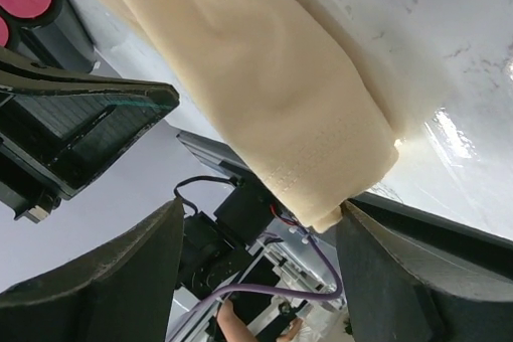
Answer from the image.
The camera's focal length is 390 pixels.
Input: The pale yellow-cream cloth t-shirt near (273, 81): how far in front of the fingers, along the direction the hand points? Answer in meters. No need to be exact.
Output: It's 0.04 m.
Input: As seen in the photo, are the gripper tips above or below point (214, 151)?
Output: In the photo, the gripper tips are below point (214, 151).
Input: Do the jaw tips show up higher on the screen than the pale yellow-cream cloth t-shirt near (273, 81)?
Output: No.
